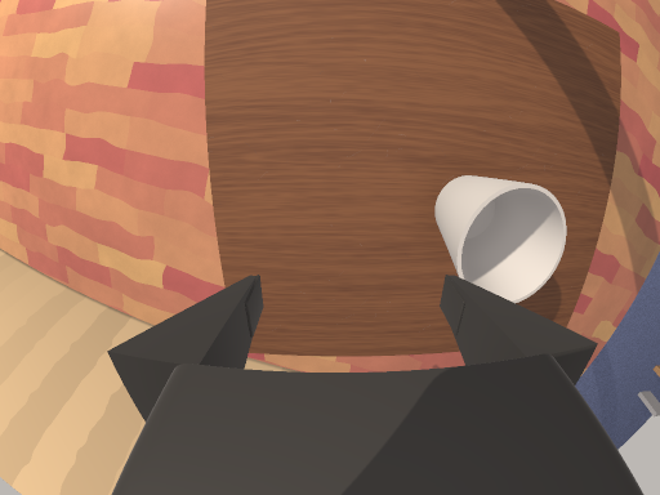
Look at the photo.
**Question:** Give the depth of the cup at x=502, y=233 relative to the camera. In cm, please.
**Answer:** 24.9 cm

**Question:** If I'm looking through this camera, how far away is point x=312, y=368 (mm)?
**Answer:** 349 mm

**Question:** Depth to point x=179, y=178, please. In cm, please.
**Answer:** 26.0 cm

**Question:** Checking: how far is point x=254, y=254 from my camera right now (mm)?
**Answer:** 289 mm

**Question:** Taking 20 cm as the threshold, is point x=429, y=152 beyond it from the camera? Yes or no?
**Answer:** yes

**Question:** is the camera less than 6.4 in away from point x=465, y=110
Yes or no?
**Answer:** no

